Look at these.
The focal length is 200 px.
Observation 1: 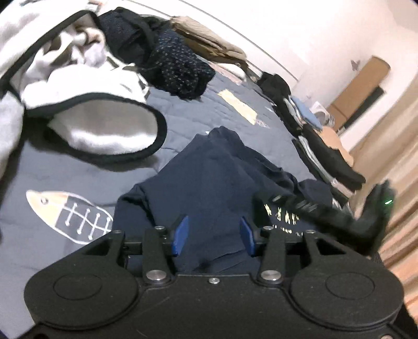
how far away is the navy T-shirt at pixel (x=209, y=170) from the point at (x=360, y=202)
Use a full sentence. Measured in 3D, the distance from the point at (x=360, y=202) to the navy T-shirt at pixel (x=209, y=170) is 157.2 centimeters.
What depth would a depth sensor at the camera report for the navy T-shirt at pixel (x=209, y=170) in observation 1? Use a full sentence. The navy T-shirt at pixel (x=209, y=170) in observation 1 has a depth from the camera of 28.8 centimeters.
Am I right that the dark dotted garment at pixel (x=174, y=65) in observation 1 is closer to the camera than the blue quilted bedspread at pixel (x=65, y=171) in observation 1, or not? no
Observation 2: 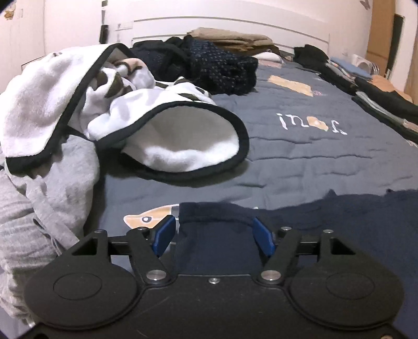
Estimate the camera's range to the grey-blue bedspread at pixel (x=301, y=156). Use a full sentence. The distance from the camera to the grey-blue bedspread at pixel (x=301, y=156) is 29.1 centimeters.
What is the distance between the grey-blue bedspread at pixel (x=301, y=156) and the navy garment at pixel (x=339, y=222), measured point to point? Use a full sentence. The real-world distance between the grey-blue bedspread at pixel (x=301, y=156) and the navy garment at pixel (x=339, y=222) is approximately 14.7 centimeters.
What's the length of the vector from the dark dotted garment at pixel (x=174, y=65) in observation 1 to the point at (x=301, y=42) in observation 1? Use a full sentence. The vector from the dark dotted garment at pixel (x=174, y=65) in observation 1 to the point at (x=301, y=42) in observation 1 has a length of 153.9 centimeters.
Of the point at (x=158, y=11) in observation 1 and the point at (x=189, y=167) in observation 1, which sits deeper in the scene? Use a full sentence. Between the point at (x=158, y=11) in observation 1 and the point at (x=189, y=167) in observation 1, the more distant from the lens is the point at (x=158, y=11) in observation 1.
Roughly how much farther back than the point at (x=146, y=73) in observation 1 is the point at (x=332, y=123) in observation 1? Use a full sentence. The front-to-back separation from the point at (x=146, y=73) in observation 1 back to the point at (x=332, y=123) in observation 1 is 123.8 centimeters.
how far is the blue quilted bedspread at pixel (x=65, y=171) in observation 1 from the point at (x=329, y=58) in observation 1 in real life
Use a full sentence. Between the point at (x=329, y=58) in observation 1 and the blue quilted bedspread at pixel (x=65, y=171) in observation 1, the distance is 213.5 centimeters.
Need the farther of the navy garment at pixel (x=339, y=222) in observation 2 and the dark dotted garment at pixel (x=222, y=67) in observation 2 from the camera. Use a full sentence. Between the navy garment at pixel (x=339, y=222) in observation 2 and the dark dotted garment at pixel (x=222, y=67) in observation 2, the greater distance from the camera belongs to the dark dotted garment.
